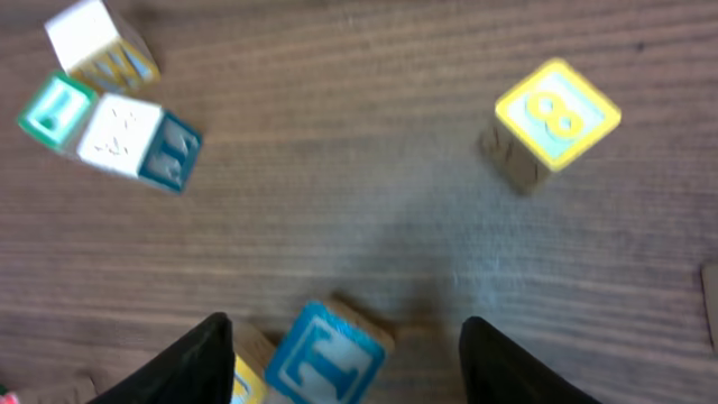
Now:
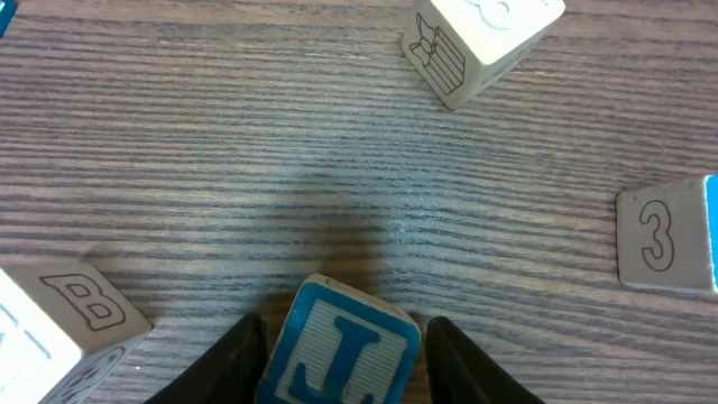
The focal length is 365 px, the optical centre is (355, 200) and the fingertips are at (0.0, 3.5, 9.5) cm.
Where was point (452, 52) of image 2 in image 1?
[525, 158]
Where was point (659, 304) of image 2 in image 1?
out of view
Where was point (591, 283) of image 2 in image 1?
[683, 352]
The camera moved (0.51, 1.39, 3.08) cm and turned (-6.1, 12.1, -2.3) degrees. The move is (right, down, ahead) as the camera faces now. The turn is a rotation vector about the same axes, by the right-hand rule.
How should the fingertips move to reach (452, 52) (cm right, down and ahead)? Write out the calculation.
In image 1: (525, 158)
Lens distortion: small
Corrected for the turn = (525, 158) rotated by (6.1, -12.1, 2.3) degrees = (443, 127)
Shift in y = 127 - 52 = 75 px
Pixels from centre = 127 - 200 = -73 px
Depth = (focal length × move down - pixels from centre × move ahead) / shift = (365 × 1.39 - (-73) × 3.08) / 75 = (507.35 - (-224.84)) / 75 = 732.19 / 75 = 9.8 cm
Right of the camera = (x - centre x) × depth / focal length = (452 - 355) × 9.8 / 365 = 2.6 cm
Down from the camera = (y - centre y) × depth / focal length = (52 - 200) × 9.8 / 365 = -4.0 cm
Offset = (right, down, depth) - fingertips = (2.6, -4.0, 9.8) - (0.0, 3.5, 9.5) = (2.6, -7.5, 0.3) cm
Between the fingers? no
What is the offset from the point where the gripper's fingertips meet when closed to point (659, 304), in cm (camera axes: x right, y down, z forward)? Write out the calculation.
In image 1: out of view, so can't triangulate
Depth by eye ≈ 10.8 cm
Right of the camera = (x - centre x) × depth / focal length = (659 - 355) × 10.8 / 365 = 9.0 cm
Down from the camera = (y - centre y) × depth / focal length = (304 - 200) × 10.8 / 365 = 3.1 cm
Offset = (right, down, depth) - fingertips = (9.0, 3.1, 10.8) - (0.0, 3.5, 9.5) = (9.0, -0.4, 1.3) cm
Between the fingers? no
